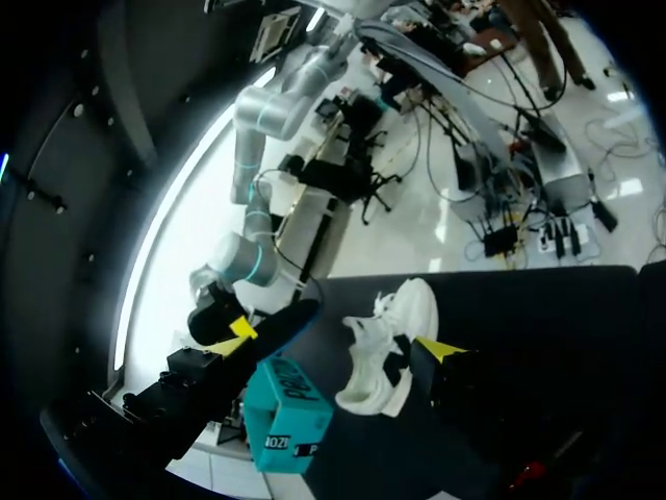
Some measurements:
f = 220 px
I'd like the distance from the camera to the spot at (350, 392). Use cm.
36.0 centimeters
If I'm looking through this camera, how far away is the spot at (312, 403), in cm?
49.9 centimeters
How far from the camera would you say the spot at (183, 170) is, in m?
2.406 meters
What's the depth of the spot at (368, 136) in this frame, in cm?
368.1 centimeters
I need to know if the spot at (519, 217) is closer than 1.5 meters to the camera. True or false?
true
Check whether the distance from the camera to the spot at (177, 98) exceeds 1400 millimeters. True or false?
true
